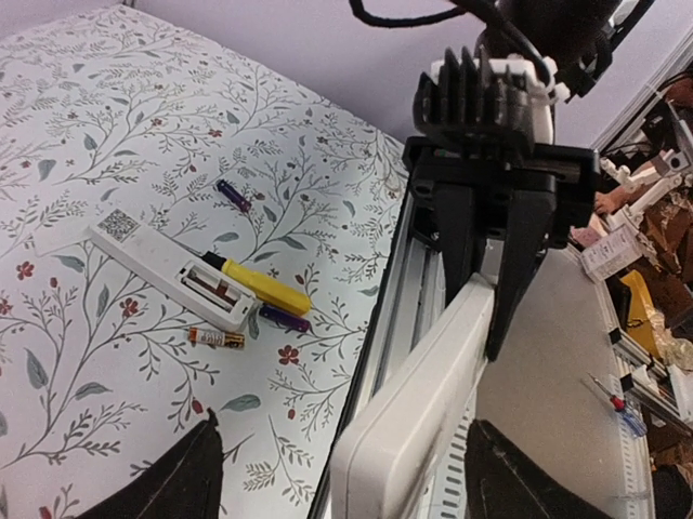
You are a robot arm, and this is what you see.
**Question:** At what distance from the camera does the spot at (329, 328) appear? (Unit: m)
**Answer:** 0.323 m.

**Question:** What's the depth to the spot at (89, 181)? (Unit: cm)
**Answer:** 29.3 cm.

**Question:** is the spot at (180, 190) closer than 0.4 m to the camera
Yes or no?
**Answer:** Yes.

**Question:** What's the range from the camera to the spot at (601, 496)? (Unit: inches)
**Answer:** 12.8 in.

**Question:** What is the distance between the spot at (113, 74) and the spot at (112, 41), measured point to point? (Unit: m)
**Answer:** 0.125 m.

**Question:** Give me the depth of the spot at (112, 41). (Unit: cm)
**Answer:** 45.7 cm.

